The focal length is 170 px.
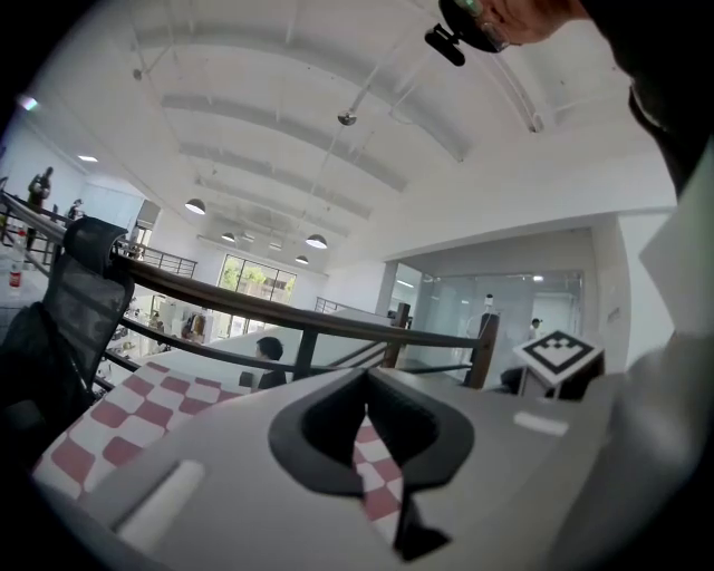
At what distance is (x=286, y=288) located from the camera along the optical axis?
16.584ft

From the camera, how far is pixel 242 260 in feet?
15.263

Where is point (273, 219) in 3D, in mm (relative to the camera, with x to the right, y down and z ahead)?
(-2696, -2075, 4750)

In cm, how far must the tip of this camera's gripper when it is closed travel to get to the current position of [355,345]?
244.0

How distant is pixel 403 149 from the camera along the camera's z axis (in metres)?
2.282

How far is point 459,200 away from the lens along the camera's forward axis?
1956 millimetres

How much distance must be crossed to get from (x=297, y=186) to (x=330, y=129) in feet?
5.263

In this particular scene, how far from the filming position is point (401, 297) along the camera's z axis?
4.252 metres

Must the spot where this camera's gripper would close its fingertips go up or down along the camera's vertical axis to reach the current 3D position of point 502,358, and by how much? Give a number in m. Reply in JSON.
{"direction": "down", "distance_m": 1.358}

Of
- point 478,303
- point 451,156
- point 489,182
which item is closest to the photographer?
point 489,182

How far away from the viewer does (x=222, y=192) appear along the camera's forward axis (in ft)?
11.385

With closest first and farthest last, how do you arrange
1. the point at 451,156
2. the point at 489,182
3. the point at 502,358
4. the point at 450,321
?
the point at 489,182 → the point at 451,156 → the point at 502,358 → the point at 450,321

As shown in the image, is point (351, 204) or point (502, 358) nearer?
point (502, 358)

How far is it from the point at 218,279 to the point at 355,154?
520.4cm

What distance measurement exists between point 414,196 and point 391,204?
79.5cm

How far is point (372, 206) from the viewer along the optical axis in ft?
13.151

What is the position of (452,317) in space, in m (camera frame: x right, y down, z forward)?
(2.213, 0.772, 3.704)

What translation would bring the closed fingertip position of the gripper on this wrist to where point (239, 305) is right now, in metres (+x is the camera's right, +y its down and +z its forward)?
(-0.409, 0.013, 0.379)

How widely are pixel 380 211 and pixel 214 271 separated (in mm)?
5296

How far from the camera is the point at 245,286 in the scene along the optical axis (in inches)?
182.03

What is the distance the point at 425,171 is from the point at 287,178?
296.5 centimetres

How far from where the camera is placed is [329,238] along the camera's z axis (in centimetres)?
525.2

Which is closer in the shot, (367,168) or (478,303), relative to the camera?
(367,168)

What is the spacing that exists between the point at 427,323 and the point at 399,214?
2871 mm

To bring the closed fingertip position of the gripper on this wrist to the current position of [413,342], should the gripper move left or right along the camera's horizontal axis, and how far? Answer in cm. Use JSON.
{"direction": "right", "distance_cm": 27.3}

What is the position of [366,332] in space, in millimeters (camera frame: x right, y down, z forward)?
(28, 206, 706)

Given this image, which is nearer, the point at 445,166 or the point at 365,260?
the point at 445,166
